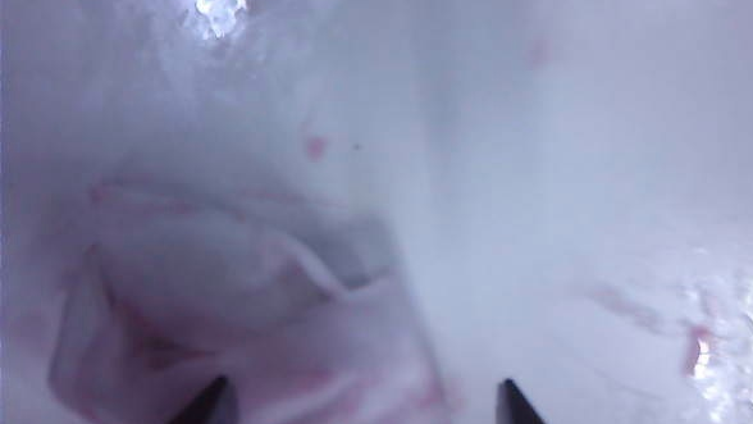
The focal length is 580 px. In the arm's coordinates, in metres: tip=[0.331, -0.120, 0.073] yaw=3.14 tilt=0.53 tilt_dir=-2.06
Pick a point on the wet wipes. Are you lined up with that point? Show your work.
Wet wipes: pixel (245, 332)
Going straight down, the gripper lands at: (327, 296)
Gap right in the picture ~ -0.020 m
Gap up in the picture ~ -0.008 m
Picture right, in the arm's axes = (cos(yaw), sin(yaw)) = (cos(3.14), sin(3.14)) = (-1.000, 0.002)
Picture up, in the arm's axes = (-sin(yaw), cos(yaw)) = (-0.002, -1.000)
Move = gap right * picture right + gap up * picture up = -0.020 * (-1.000, 0.002) + (-0.008) * (-0.002, -1.000) = (0.020, 0.008) m
New position = tip + move = (0.331, -0.120) + (0.020, 0.008) = (0.351, -0.112) m
Distance to move = sqrt(0.020**2 + 0.008**2) = 0.022 m
Lined up (within 0.02 m)? 0.022 >= 0.02, so no
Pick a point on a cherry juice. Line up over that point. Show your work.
Cherry juice: pixel (314, 149)
Going straight down, the gripper lands at: (327, 296)
Gap right in the picture ~ -0.005 m
Gap up in the picture ~ 0.037 m
Picture right, in the arm's axes = (cos(yaw), sin(yaw)) = (cos(3.14), sin(3.14)) = (-1.000, 0.002)
Picture up, in the arm's axes = (-sin(yaw), cos(yaw)) = (-0.002, -1.000)
Move = gap right * picture right + gap up * picture up = -0.005 * (-1.000, 0.002) + 0.037 * (-0.002, -1.000) = (0.005, -0.037) m
New position = tip + move = (0.331, -0.120) + (0.005, -0.037) = (0.336, -0.157) m
Distance to move = sqrt(0.005**2 + (-0.037)**2) = 0.037 m
Lined up before moving (within 0.02 m)? 0.037 >= 0.02, so no
